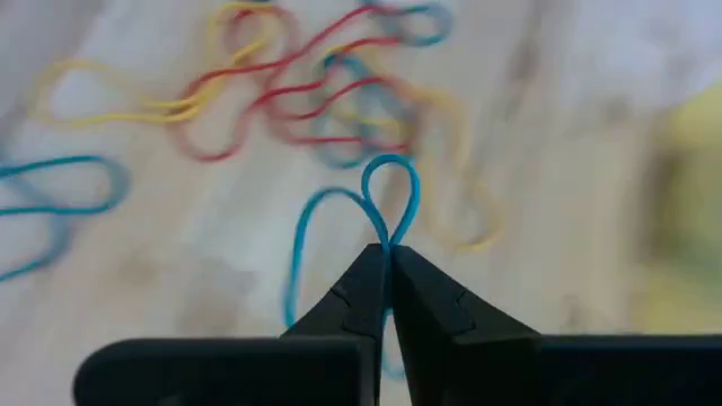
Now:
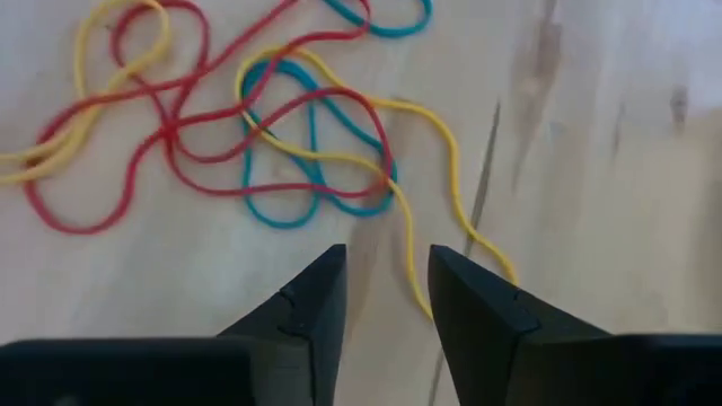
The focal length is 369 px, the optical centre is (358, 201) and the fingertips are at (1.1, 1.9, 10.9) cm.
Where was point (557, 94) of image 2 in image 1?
[532, 92]
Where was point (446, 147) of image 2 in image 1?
[452, 123]
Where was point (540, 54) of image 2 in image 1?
[523, 64]
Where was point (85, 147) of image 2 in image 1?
[211, 103]
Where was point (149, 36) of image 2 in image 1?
[254, 31]
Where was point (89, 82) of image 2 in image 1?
[214, 60]
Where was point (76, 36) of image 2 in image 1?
[206, 29]
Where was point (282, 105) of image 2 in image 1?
[344, 86]
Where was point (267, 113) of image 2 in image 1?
[334, 91]
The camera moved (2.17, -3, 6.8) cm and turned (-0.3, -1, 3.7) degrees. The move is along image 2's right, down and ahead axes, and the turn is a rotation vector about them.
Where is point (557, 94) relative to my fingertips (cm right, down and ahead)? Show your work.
Match in image 1: (532, 92)
Lens distortion: small
Without the rotation = (532, 92) rotated by (0.3, 1, -3.7) degrees = (533, 78)
Shift in x = 533 − 557 = -24 px
Pixels from centre = 533 − 358 = 175 px
Depth = (focal length × move right − pixels from centre × move ahead) ÷ shift = (369 × 2.17 − 175 × 6.8) ÷ (-24) = (800.73 − 1190) ÷ (-24) = -389.27 ÷ (-24) = 16.2 cm
Right of the camera = (x − centre x) × depth ÷ focal length = (557 − 358) × 16.2 ÷ 369 = 8.7 cm
Down from the camera = (y − centre y) × depth ÷ focal length = (94 − 201) × 16.2 ÷ 369 = -4.7 cm
From the fingertips = (right, down, depth) − fingertips = (8.7, -4.7, 16.2) − (1.1, 1.9, 10.9) = (7.6, -6.6, 5.3) cm
Between the fingers? no
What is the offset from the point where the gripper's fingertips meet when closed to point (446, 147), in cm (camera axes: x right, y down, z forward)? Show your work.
Match in image 1: (452, 123)
Lens distortion: small
Without the rotation = (452, 123) rotated by (0.3, 1, -3.7) degrees = (454, 114)
Shift in y = 114 − 147 = -33 px
Pixels from centre = 114 − 201 = -87 px
Depth = (focal length × move down − pixels from centre × move ahead) ÷ shift = (369 × (-3) − (-87) × 6.8) ÷ (-33) = (-1107 − (-591.6)) ÷ (-33) = -515.4 ÷ (-33) = 15.6 cm
Right of the camera = (x − centre x) × depth ÷ focal length = (446 − 358) × 15.6 ÷ 369 = 3.7 cm
Down from the camera = (y − centre y) × depth ÷ focal length = (147 − 201) × 15.6 ÷ 369 = -2.3 cm
From the fingertips = (right, down, depth) − fingertips = (3.7, -2.3, 15.6) − (1.1, 1.9, 10.9) = (2.6, -4.2, 4.7) cm
Between the fingers? no
